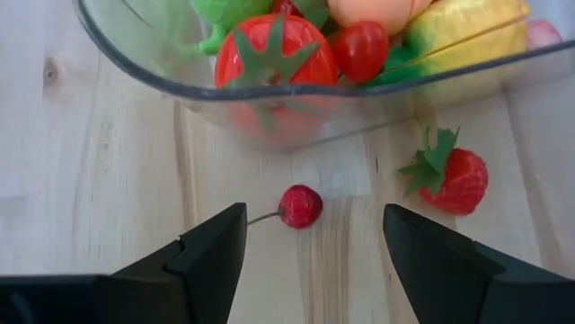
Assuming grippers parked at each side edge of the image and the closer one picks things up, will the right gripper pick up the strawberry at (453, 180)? yes
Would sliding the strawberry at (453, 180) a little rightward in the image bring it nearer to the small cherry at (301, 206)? no
